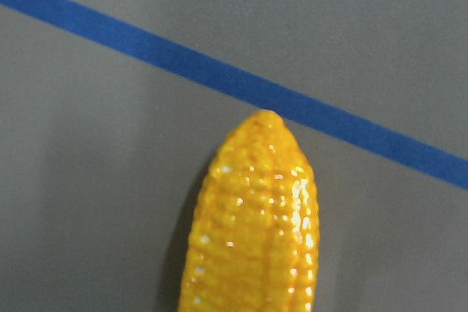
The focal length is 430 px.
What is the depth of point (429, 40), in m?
0.15
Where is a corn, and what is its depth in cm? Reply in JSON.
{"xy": [249, 277], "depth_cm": 11.7}
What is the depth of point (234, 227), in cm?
11.8
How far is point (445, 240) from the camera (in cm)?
15.7
